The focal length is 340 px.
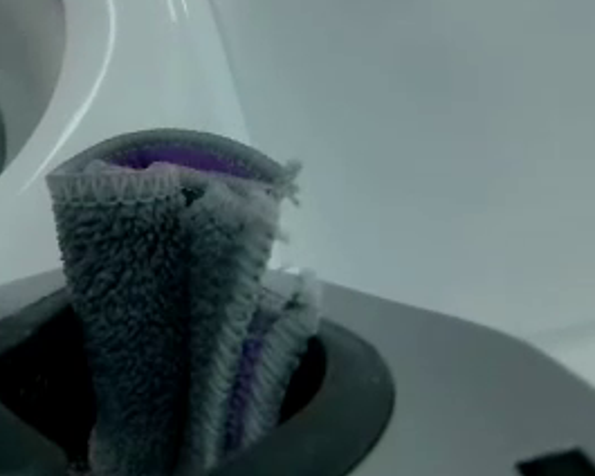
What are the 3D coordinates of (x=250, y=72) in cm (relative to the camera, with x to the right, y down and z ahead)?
(-1.8, -7.4, 14.4)

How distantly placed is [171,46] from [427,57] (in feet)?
0.369

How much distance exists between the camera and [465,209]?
0.372 feet

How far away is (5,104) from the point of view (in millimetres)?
204

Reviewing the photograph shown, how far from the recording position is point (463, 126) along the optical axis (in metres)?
0.108

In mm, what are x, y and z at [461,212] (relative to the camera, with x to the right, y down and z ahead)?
(52, -5, 114)

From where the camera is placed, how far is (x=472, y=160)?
0.109 metres

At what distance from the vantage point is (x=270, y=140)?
146 millimetres

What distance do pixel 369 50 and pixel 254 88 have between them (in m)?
0.055

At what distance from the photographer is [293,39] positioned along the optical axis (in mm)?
130

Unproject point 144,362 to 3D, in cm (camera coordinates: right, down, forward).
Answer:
(-3.5, 3.4, 8.4)

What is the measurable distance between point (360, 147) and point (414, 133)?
0.065 feet

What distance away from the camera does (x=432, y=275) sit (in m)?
0.123

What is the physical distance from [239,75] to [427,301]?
0.121 m

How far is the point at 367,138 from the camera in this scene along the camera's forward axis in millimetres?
125

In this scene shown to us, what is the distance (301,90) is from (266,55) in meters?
0.026

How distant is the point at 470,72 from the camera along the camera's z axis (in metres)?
0.102

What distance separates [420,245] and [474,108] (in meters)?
0.046
